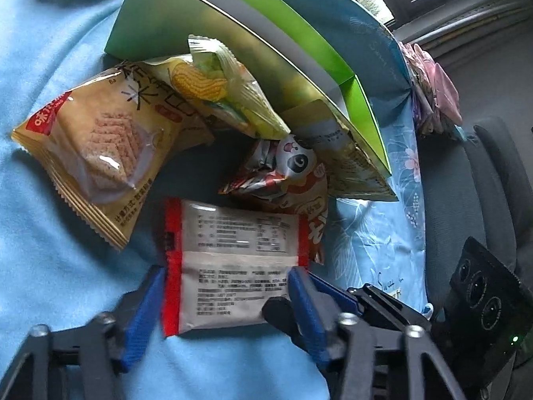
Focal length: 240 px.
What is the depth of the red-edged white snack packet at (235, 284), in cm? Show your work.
True size ≈ 6.4 cm
Edge pixels: (234, 326), (237, 209)
Size in pixels = √((237 - 234)² + (326 - 209)²) = 117 px
Depth = focal length · true size / size in pixels = 240 · 6.4 / 117 = 13.1 cm
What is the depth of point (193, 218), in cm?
12.5
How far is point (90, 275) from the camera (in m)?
0.093
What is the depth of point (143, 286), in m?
0.097
